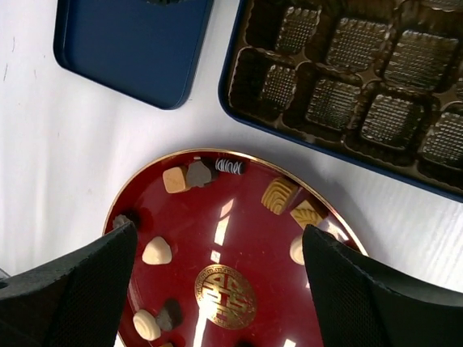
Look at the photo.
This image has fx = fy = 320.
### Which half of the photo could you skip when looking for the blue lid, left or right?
Right

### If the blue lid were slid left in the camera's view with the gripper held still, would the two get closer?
No

